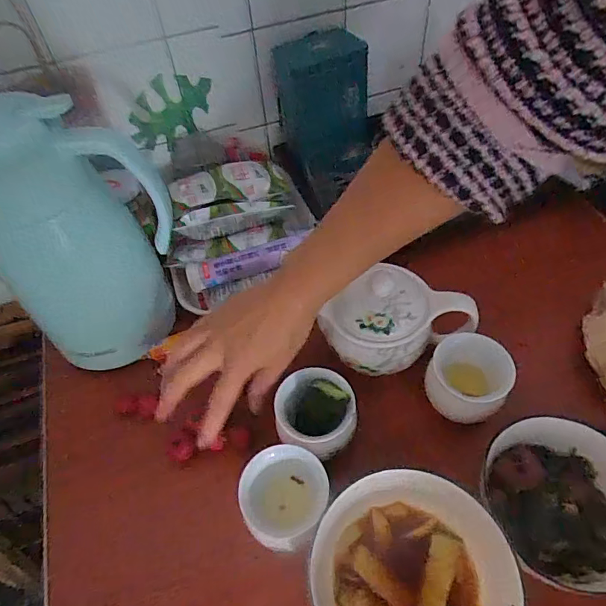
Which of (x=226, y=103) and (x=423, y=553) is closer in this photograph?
(x=423, y=553)

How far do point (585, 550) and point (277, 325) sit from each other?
0.274 meters

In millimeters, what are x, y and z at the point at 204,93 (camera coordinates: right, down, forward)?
(-121, -257, 544)

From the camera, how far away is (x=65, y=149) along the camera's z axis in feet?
1.063

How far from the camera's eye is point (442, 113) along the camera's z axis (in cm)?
23.6

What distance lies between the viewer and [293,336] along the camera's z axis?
13.79 inches

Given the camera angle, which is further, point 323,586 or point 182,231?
point 182,231

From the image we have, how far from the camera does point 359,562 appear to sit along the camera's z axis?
325 mm

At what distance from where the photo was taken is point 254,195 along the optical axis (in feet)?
1.708

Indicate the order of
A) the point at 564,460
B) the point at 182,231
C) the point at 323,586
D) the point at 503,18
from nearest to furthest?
the point at 503,18 → the point at 323,586 → the point at 564,460 → the point at 182,231

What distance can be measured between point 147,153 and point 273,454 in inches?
16.56

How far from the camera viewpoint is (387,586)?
31.5 cm

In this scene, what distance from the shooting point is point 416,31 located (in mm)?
610

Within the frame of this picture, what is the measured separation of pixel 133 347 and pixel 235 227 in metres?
0.171

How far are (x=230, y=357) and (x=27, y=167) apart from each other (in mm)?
203

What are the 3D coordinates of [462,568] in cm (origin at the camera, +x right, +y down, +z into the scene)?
(11.4, 19.0, 31.6)

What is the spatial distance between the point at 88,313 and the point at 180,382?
0.127 metres

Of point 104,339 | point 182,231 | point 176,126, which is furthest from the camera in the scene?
point 176,126

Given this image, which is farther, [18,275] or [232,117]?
[232,117]

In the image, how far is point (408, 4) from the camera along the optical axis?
0.564m

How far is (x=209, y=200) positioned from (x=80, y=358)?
217 millimetres

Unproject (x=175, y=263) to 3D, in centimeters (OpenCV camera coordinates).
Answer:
(-14.1, -4.3, 48.8)

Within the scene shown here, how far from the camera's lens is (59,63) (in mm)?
466
